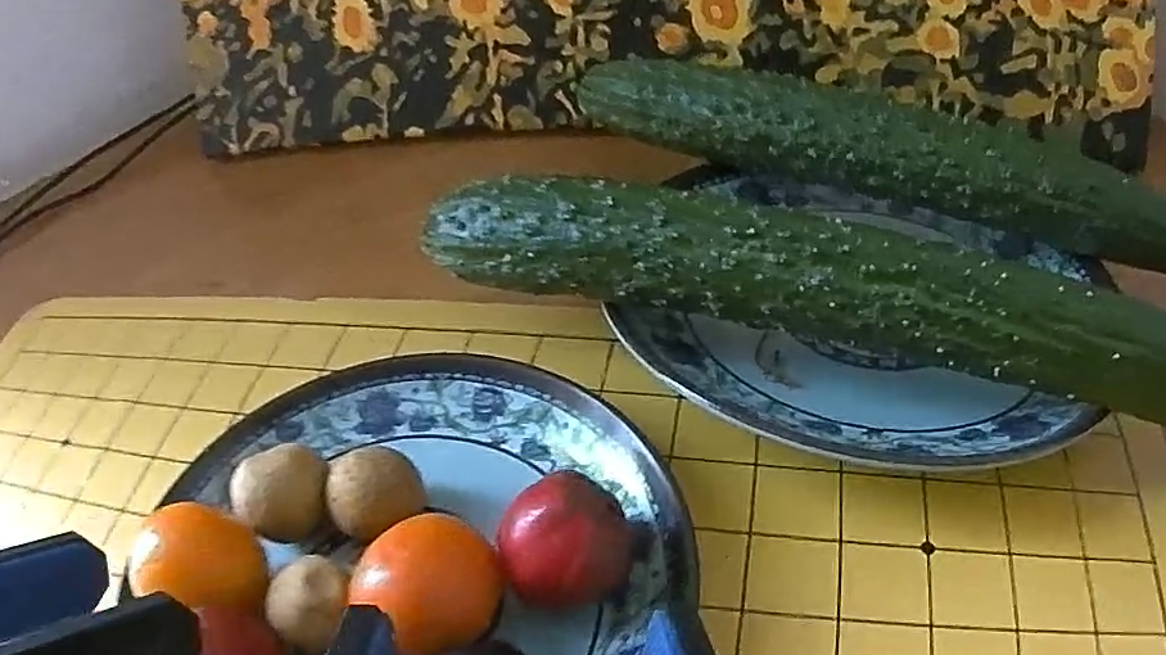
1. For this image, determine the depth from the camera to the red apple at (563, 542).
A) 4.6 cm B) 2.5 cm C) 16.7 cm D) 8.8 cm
C
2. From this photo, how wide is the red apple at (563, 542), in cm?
2.8 cm
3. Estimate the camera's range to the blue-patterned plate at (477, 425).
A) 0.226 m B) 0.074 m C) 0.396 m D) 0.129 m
A
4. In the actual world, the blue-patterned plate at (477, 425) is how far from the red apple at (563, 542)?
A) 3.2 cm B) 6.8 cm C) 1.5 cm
B
